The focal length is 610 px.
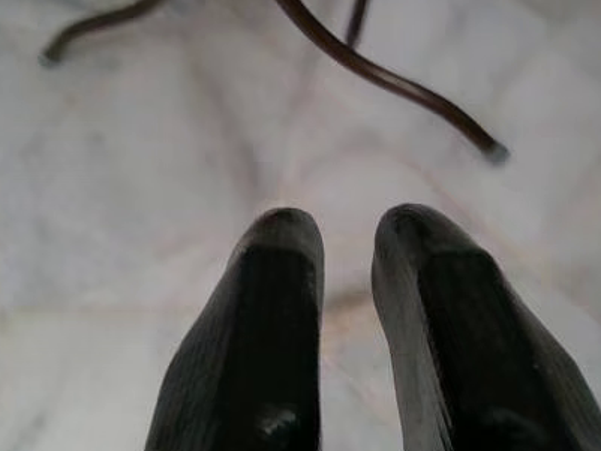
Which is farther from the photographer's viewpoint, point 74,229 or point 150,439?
point 74,229

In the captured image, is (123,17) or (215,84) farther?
(215,84)

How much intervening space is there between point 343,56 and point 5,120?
0.508 m

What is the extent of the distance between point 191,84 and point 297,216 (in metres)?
0.803

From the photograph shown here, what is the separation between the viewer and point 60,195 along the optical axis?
0.824 m

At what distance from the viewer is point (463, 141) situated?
0.801m

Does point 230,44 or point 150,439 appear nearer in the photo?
point 150,439

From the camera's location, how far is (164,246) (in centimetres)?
79.1

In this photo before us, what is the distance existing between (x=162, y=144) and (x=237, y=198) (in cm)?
13.4

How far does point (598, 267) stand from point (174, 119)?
1.924 feet

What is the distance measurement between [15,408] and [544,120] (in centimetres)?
76.1

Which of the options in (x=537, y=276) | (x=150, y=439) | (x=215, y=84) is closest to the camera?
(x=150, y=439)

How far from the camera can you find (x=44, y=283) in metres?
0.791

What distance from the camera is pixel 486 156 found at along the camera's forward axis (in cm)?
79.5

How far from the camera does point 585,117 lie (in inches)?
31.77

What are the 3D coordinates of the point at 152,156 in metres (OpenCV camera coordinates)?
(-0.203, -0.094, 0.829)

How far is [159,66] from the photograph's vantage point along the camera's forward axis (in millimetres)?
869

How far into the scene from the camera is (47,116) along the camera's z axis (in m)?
0.860

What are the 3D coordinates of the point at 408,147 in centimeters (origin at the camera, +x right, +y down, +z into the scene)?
(14.2, -10.3, 80.1)

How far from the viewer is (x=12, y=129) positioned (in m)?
0.858

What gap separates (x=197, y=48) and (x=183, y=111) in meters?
0.103

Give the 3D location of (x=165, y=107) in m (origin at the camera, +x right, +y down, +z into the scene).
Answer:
(-0.191, -0.167, 0.850)

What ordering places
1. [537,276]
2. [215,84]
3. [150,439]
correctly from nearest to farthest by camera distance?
1. [150,439]
2. [537,276]
3. [215,84]
